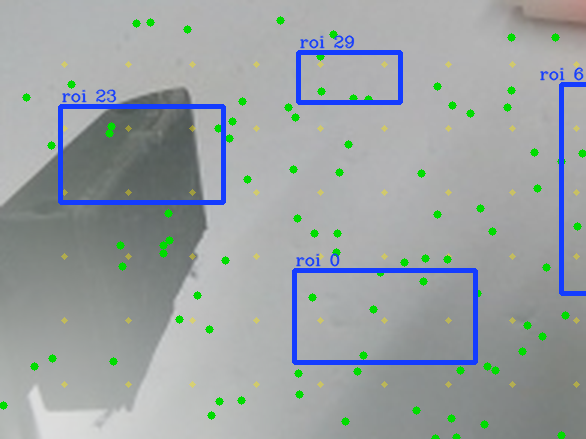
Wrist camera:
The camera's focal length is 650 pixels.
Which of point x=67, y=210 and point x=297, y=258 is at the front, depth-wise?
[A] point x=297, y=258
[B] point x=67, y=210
B
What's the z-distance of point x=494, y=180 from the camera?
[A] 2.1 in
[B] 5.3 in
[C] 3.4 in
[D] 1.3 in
B
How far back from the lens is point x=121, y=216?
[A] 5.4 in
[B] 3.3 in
B
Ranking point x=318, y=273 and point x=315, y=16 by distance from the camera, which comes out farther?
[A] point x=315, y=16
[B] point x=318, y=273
A
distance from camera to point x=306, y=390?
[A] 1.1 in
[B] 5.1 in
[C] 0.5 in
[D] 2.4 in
B
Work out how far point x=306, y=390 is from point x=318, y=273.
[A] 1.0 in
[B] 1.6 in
A
